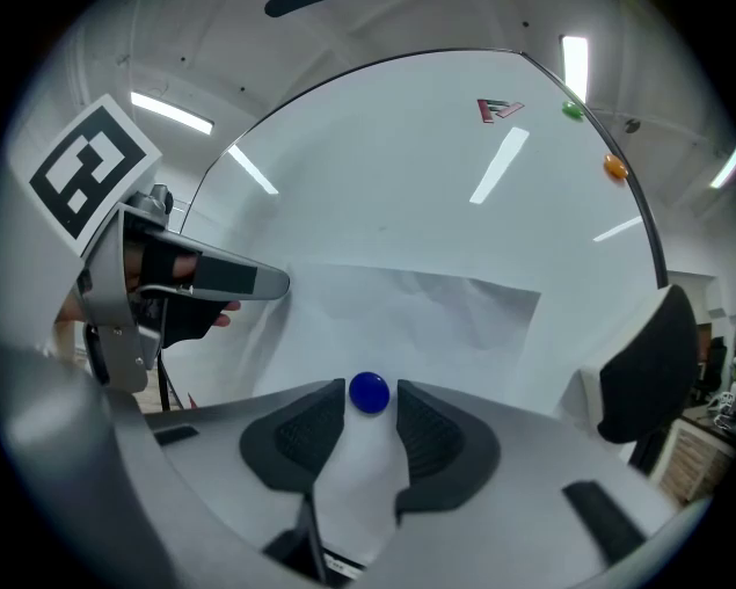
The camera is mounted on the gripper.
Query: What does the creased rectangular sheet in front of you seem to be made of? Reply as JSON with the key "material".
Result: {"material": "paper"}
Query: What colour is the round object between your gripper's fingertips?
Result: It is dark blue.
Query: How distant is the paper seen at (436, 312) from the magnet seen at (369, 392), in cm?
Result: 7.2 centimeters
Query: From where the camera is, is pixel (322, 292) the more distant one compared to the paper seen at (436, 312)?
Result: yes
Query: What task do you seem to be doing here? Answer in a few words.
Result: Handling paper and a magnet on a whiteboard.
